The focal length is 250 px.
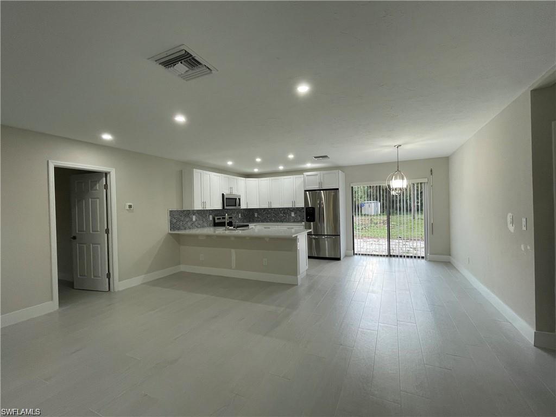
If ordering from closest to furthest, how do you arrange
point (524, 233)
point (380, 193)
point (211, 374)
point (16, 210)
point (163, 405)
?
point (163, 405)
point (211, 374)
point (524, 233)
point (16, 210)
point (380, 193)

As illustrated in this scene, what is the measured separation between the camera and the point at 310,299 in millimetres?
3854

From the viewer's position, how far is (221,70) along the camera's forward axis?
2064mm

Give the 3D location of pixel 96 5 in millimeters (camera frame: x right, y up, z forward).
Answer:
(-987, 1105, 1360)

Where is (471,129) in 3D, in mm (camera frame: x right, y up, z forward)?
(2979, 1216, 3854)

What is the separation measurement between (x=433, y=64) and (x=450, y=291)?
3.56 meters

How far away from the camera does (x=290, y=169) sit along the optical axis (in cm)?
755

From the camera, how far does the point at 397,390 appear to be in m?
1.90

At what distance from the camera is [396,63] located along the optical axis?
6.56ft

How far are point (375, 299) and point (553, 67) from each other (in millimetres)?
3168

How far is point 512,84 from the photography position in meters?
2.43

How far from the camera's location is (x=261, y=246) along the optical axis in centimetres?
501

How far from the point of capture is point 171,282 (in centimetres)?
498

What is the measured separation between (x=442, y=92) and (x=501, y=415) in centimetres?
271

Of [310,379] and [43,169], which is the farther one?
[43,169]

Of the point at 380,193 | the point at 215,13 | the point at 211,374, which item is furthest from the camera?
the point at 380,193

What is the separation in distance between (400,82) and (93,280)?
5.67 metres

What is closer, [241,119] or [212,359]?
[212,359]

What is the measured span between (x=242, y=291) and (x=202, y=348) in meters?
1.78

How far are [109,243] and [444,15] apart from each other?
5.34 metres

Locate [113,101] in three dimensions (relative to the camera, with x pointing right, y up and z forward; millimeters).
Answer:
(-1709, 1116, 2605)

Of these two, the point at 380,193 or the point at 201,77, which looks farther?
the point at 380,193

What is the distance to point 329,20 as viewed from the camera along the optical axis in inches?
60.1
